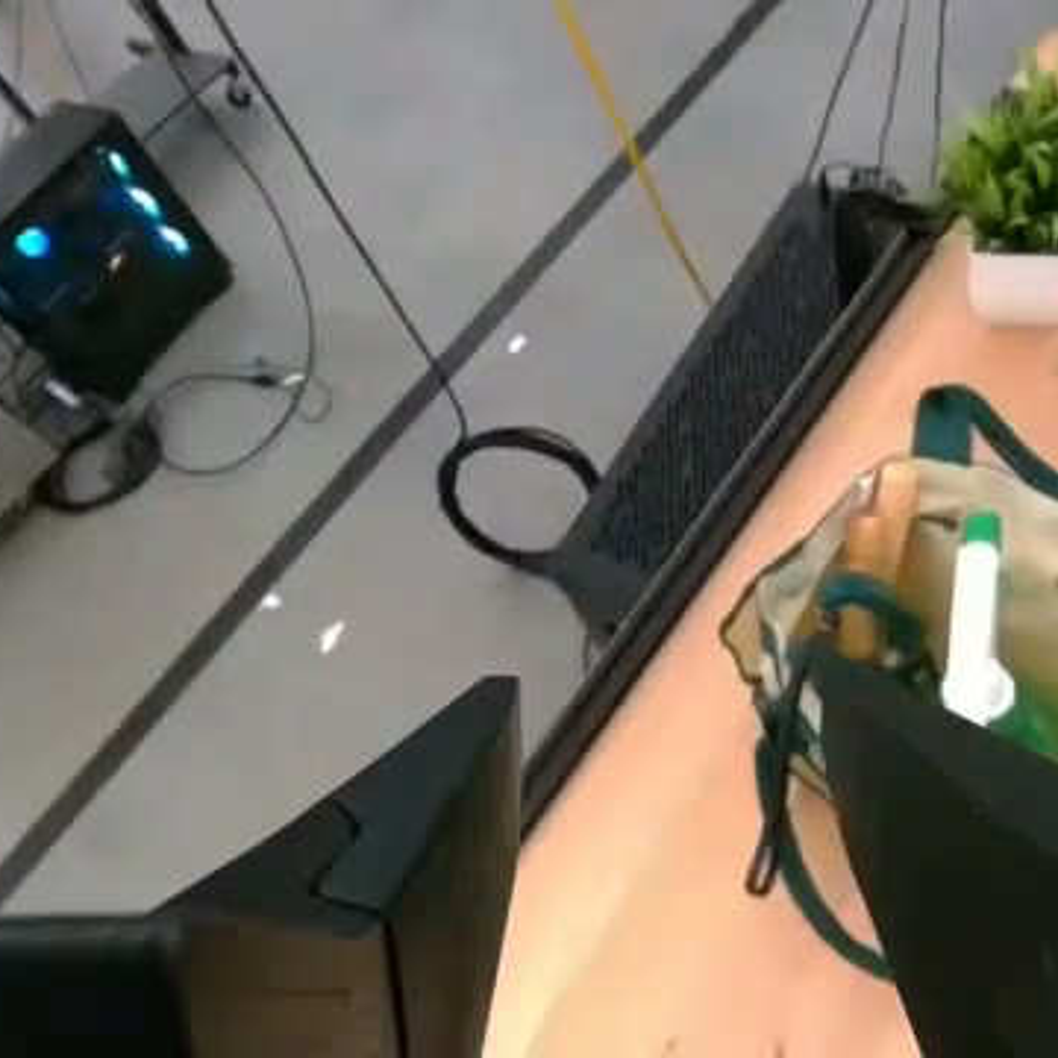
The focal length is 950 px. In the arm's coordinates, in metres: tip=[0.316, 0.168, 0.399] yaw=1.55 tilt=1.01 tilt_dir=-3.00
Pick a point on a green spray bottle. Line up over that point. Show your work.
Green spray bottle: pixel (977, 612)
Where the gripper would land: below the image
Gap right in the image: about 0.084 m
Gap up in the image: about 0.141 m
Image right, in the arm's axes = (cos(yaw), sin(yaw)) = (cos(1.55), sin(1.55)) = (0.021, 1.000)
Image up, in the arm's axes = (-sin(yaw), cos(yaw)) = (-1.000, 0.021)
Move = gap right * image right + gap up * image up = 0.084 * (0.021, 1.000) + 0.141 * (-1.000, 0.021) = (-0.139, 0.087) m
New position = tip + move = (0.316, 0.168) + (-0.139, 0.087) = (0.177, 0.255) m
Distance to move = sqrt((-0.139)^2 + 0.087^2) = 0.164 m
Already lined up (within 0.02 m)? 0.164 >= 0.02, so no
